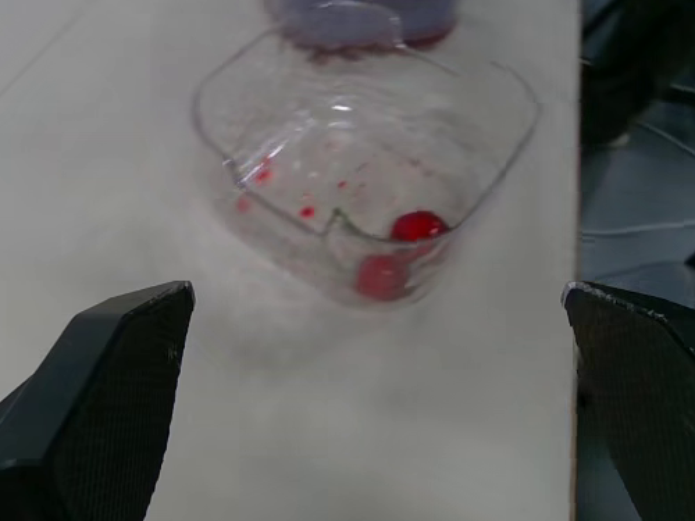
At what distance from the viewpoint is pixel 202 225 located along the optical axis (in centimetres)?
31.5

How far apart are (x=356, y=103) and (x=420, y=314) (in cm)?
16.6

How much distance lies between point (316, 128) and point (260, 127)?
3.8cm

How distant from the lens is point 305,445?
0.252 metres

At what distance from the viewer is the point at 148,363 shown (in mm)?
78

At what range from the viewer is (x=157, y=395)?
81mm

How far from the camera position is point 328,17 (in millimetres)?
379

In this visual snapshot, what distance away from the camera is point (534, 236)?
1.118 feet

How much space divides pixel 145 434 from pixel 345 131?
0.316 m

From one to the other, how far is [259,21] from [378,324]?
0.272 meters

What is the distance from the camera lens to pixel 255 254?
30.8cm

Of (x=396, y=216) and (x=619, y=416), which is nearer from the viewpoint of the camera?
(x=619, y=416)

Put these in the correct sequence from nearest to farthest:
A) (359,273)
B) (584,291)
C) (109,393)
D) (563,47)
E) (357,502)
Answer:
(109,393), (584,291), (357,502), (359,273), (563,47)

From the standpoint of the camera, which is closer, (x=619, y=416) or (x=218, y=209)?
(x=619, y=416)

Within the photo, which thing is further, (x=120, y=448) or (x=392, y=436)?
(x=392, y=436)

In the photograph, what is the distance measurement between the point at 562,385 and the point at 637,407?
0.731 ft

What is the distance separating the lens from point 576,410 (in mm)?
284

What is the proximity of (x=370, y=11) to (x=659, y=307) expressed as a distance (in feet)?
1.148

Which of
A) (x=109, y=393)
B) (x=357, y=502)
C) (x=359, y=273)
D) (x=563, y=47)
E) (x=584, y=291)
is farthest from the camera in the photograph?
(x=563, y=47)

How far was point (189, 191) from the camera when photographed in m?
0.328

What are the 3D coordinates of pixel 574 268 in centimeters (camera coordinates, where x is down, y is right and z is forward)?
(0.5, 13.6, 33.2)

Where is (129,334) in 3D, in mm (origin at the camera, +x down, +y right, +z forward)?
(10, -29, 73)

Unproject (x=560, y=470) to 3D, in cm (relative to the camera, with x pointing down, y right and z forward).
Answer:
(10.0, 10.2, 26.4)
